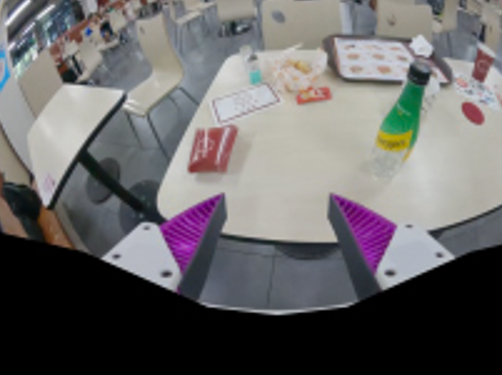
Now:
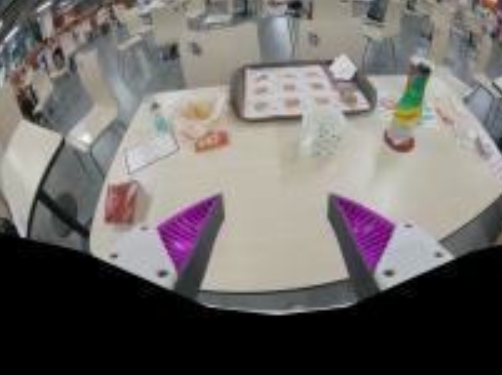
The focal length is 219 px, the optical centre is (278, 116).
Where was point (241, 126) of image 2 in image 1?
[339, 84]
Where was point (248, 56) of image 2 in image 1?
[331, 28]
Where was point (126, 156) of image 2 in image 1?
[215, 105]
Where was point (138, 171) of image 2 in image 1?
[230, 120]
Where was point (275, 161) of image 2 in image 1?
[378, 117]
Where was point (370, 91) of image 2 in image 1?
[447, 68]
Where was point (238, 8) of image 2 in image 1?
out of view
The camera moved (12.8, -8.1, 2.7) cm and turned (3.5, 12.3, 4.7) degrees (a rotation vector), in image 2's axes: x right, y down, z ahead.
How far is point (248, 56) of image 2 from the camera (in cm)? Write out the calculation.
Match in image 1: (331, 28)
Lens distortion: too large to triangulate
Depth ~ 88.2 cm
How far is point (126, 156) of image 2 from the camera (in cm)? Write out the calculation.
Match in image 1: (215, 105)
Lens distortion: too large to triangulate
Depth ~ 46.2 cm
